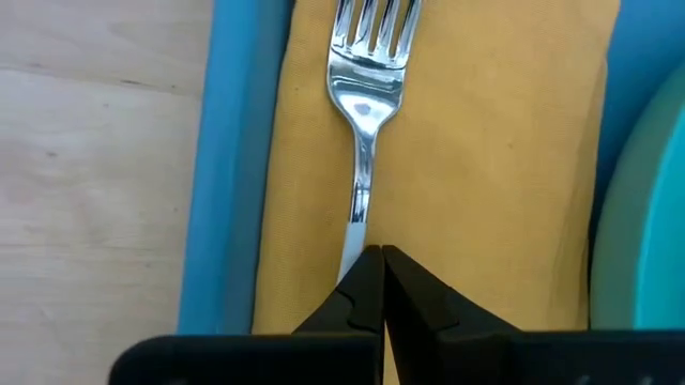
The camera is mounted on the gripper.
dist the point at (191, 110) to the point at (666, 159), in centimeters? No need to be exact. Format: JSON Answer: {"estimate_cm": 14}
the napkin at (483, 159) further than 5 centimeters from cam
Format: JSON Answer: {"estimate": true}
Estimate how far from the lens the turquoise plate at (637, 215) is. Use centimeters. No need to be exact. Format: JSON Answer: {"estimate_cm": 11}
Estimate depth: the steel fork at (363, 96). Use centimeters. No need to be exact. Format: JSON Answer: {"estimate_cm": 10}
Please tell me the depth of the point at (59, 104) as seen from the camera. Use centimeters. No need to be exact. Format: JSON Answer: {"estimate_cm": 9}
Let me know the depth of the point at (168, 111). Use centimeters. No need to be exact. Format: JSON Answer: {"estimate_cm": 10}
